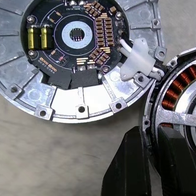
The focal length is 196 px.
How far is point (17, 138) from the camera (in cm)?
10.3
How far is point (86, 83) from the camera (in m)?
0.099
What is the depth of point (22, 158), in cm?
10.3
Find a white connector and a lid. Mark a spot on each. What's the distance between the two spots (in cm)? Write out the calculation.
White connector: pixel (139, 60), depth: about 9.8 cm
Lid: pixel (70, 52), depth: about 10.3 cm
Offset in the image plane: about 3.7 cm
Depth offset = 10.3 - 9.8 = 0.5 cm
Straight-line distance = sqrt(offset in the image plane^2 + depth offset^2) = sqrt(3.7^2 + 0.5^2) = 3.7 cm
